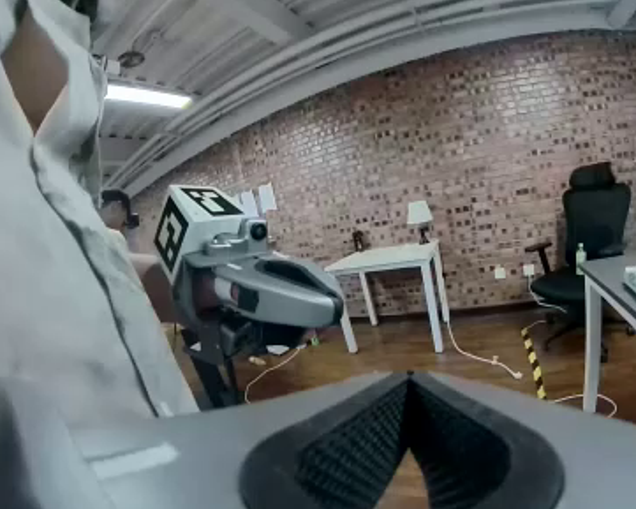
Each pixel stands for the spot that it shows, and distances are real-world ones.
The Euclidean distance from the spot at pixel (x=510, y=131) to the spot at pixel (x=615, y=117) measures 0.91 m.
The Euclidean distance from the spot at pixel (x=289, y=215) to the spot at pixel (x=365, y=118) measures 1.24 m.
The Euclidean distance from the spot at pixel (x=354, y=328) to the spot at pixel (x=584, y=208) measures 2.22 m.
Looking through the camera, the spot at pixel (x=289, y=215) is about 2.85 m away.
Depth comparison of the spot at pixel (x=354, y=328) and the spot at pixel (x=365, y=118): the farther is the spot at pixel (x=354, y=328).
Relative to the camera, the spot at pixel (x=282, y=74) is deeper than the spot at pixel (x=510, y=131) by 0.65 m.
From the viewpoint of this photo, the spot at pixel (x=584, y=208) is 1.12 m away.
